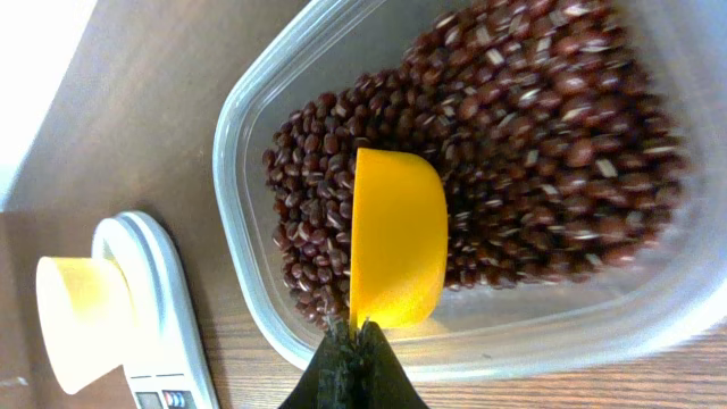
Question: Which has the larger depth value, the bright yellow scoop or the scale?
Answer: Probably the scale.

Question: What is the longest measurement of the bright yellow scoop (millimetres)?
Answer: That's around 54 millimetres.

